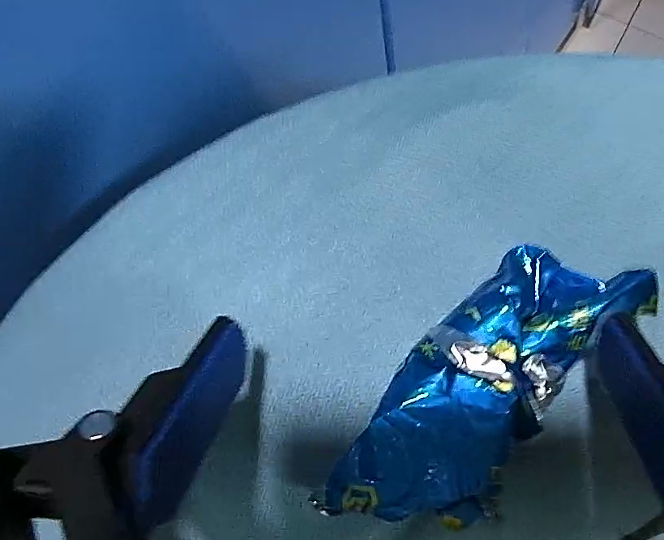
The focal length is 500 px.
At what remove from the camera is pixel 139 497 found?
0.07 meters

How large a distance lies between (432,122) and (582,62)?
71 millimetres

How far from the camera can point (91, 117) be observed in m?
0.21

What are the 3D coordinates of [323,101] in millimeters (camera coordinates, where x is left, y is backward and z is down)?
(4, -188, -65)

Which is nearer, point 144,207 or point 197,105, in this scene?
point 144,207

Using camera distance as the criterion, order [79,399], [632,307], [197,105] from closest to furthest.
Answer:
1. [632,307]
2. [79,399]
3. [197,105]

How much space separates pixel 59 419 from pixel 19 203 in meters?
0.11

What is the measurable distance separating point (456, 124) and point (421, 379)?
100mm

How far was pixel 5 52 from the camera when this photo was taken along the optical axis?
0.16m

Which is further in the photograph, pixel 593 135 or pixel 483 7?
pixel 483 7

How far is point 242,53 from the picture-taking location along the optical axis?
270mm

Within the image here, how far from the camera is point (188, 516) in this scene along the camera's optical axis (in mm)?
126

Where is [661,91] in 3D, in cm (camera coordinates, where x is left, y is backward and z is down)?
(-12.9, -15.7, -6.8)

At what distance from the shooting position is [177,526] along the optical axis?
125 millimetres

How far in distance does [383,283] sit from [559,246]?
54mm

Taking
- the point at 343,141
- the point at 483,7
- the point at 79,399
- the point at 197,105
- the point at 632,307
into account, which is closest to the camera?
the point at 632,307

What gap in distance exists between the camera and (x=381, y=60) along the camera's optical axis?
396mm

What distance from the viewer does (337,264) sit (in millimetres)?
152

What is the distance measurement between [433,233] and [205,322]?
76 mm

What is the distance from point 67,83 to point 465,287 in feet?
0.62

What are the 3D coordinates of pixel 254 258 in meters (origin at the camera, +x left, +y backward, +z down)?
(0.025, -0.159, -0.003)

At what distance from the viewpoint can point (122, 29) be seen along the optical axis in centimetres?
20.0
